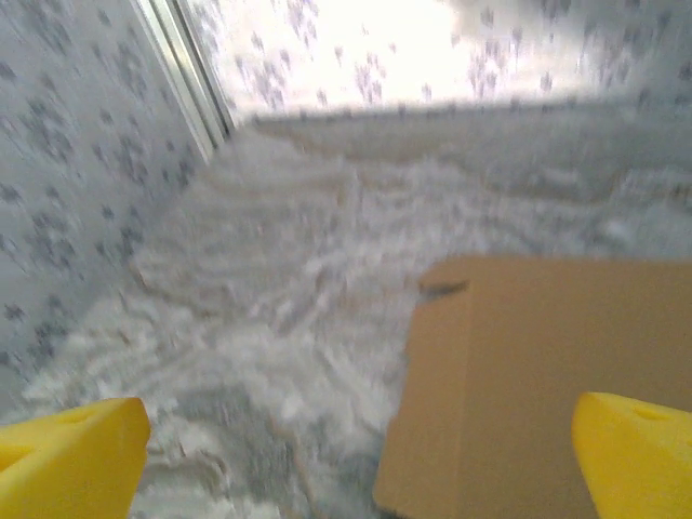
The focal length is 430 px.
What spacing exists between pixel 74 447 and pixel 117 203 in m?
0.379

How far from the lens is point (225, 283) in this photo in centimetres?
31.0

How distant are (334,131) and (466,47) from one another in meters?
0.151

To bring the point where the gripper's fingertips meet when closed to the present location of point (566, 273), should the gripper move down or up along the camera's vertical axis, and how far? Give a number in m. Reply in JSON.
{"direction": "up", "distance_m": 0.027}

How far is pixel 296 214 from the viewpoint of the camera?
0.353 meters

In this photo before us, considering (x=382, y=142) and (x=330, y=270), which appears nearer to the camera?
(x=330, y=270)

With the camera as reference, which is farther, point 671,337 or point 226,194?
point 226,194

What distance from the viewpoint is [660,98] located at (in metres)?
0.397

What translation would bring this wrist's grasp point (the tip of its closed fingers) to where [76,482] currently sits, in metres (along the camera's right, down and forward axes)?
(-0.048, 0.003, -0.021)

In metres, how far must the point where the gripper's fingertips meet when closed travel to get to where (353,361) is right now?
0.154

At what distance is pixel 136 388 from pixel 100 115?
25.7cm

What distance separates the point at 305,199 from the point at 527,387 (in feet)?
0.776

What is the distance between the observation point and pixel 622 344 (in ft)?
0.683

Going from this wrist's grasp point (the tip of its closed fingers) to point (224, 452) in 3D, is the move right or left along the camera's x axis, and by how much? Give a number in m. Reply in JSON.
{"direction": "left", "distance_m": 0.067}

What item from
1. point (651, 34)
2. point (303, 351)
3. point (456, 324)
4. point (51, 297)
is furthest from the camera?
point (651, 34)

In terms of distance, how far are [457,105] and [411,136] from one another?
76 mm

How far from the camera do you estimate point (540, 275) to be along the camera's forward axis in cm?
25.1

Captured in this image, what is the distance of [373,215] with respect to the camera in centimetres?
33.4

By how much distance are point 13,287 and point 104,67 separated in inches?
8.17

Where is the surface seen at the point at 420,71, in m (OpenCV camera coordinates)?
(0.070, -0.191, 0.429)

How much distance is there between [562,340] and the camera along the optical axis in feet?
0.703

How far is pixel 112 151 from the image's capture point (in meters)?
0.390

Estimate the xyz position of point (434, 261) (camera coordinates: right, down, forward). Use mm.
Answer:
(56, 1, 289)

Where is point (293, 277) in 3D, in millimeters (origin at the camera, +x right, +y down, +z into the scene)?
(-41, 12, 302)

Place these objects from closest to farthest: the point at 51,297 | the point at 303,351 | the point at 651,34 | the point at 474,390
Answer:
the point at 474,390
the point at 303,351
the point at 51,297
the point at 651,34

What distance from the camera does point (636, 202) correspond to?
0.295m

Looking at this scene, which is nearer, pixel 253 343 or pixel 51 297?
pixel 253 343
